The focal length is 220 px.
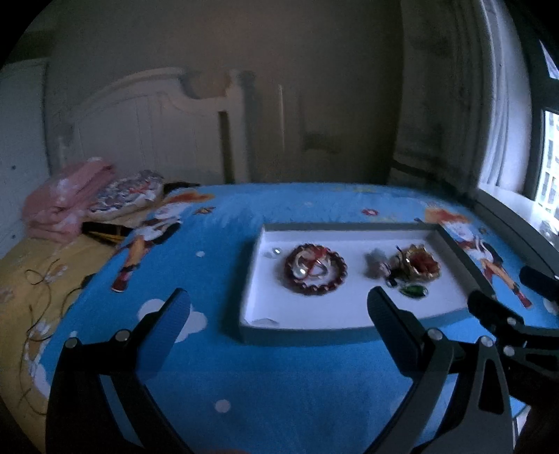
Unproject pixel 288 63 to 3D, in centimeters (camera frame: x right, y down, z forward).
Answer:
(4.0, -73.4, 74.1)

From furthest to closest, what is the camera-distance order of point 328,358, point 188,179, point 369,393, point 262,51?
1. point 188,179
2. point 262,51
3. point 328,358
4. point 369,393

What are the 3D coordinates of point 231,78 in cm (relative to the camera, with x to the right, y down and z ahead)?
(-20.6, -65.6, 74.8)

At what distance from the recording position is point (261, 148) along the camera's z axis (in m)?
0.94

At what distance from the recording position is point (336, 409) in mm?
119

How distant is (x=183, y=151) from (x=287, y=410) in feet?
3.53

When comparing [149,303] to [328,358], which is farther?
[149,303]

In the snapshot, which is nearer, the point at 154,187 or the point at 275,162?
the point at 154,187

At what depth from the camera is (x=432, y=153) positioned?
0.58 meters

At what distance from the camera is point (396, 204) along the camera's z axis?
43.4 cm

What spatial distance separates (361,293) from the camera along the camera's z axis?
0.732 ft

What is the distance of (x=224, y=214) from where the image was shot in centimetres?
40.3

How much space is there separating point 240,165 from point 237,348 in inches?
34.98

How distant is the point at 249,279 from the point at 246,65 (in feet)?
3.15

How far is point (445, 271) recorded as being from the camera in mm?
234

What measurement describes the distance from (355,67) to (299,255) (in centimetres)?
93.9

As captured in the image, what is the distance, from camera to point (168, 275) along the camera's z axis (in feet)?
0.85
